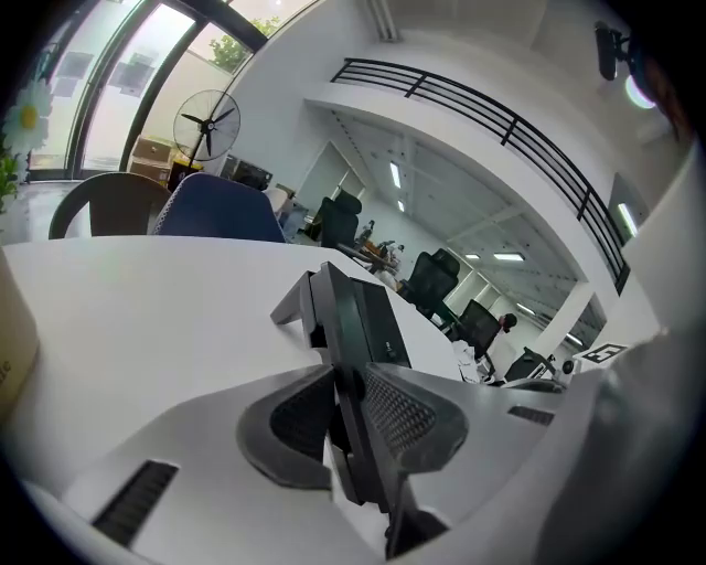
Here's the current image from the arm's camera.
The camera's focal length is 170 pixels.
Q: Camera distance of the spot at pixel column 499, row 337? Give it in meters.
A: 1.37 m.
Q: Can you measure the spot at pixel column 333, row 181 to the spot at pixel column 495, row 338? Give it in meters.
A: 5.15 m.
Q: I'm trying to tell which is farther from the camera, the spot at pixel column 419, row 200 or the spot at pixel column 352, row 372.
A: The spot at pixel column 419, row 200.
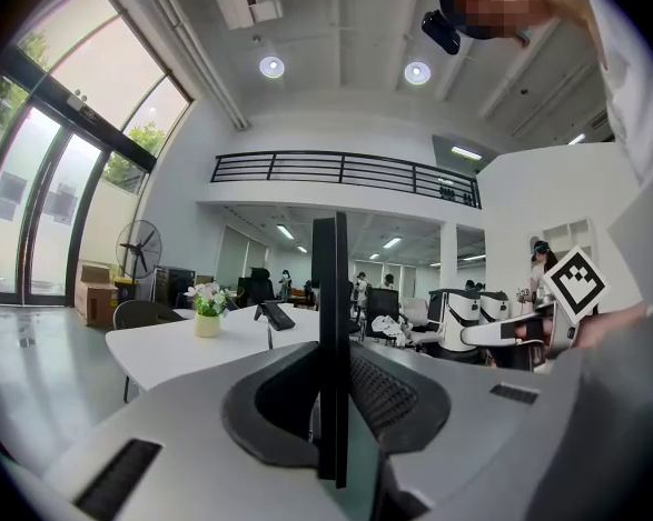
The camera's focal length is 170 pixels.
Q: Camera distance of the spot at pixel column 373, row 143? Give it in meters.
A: 3.34 m.
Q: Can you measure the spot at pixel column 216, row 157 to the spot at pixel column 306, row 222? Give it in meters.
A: 2.98 m.
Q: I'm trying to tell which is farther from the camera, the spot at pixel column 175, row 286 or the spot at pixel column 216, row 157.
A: The spot at pixel column 216, row 157.
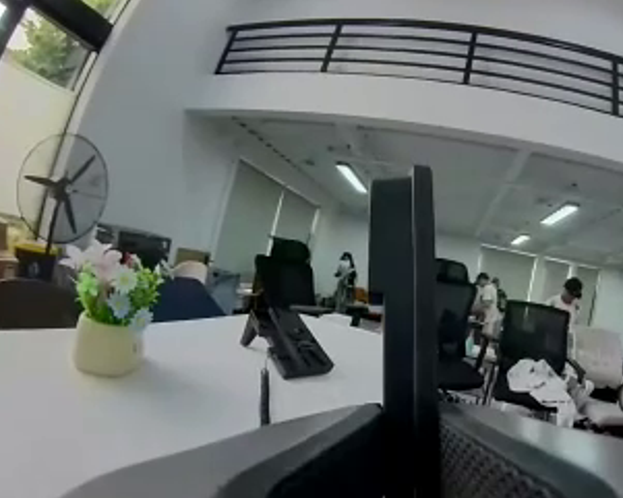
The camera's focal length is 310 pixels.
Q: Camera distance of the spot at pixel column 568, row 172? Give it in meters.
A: 2.71 m.
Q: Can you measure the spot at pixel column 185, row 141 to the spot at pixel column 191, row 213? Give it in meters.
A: 0.95 m.
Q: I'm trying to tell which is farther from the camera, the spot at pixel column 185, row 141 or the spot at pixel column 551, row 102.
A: The spot at pixel column 185, row 141.
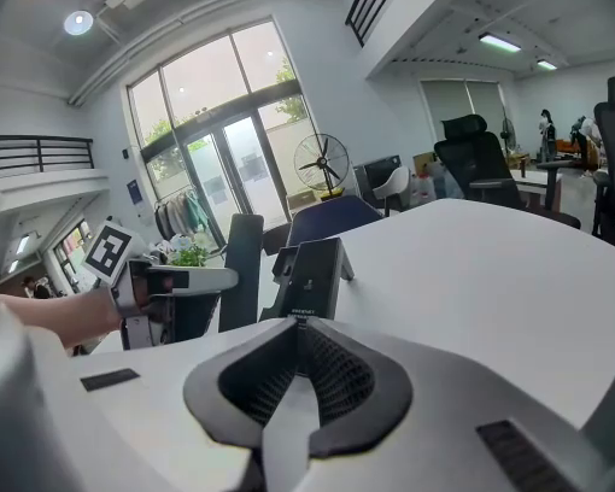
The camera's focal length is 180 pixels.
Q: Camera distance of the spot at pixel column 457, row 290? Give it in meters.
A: 0.22 m.
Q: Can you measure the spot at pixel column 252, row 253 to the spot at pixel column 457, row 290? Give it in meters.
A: 0.29 m.
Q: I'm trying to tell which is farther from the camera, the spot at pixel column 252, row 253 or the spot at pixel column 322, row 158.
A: The spot at pixel column 322, row 158.
